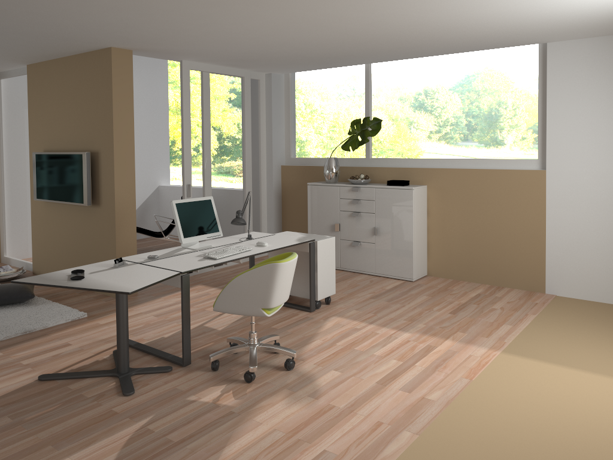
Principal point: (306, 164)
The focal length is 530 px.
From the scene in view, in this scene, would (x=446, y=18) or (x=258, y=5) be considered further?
(x=446, y=18)

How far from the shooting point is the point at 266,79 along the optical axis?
7565 mm

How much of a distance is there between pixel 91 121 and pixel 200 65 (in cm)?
151

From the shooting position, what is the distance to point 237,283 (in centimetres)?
364

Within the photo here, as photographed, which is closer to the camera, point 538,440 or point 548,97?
point 538,440

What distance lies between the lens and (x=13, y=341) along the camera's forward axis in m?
4.33

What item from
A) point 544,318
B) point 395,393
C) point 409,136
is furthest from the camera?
point 409,136

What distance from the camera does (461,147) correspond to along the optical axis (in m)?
6.17

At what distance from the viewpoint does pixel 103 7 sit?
12.9 ft

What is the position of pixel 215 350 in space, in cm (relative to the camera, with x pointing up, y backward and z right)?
(-144, -411, -71)

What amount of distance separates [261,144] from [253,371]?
438cm

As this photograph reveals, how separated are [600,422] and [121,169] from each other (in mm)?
4661

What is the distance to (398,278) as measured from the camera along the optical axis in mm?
6180

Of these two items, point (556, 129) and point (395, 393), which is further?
point (556, 129)

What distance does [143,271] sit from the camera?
3.79 m

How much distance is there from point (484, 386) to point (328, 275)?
1998mm

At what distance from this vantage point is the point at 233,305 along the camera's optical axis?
365 centimetres

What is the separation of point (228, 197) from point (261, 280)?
3509mm

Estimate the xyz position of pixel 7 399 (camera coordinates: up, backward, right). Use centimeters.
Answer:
(-148, -333, -189)

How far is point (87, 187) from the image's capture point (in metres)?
5.61

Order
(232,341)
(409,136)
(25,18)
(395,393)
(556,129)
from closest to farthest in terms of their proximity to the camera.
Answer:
(395,393)
(232,341)
(25,18)
(556,129)
(409,136)

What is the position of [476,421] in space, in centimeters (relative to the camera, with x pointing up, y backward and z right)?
(-147, -300, 97)

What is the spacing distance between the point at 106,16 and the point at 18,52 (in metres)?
2.16
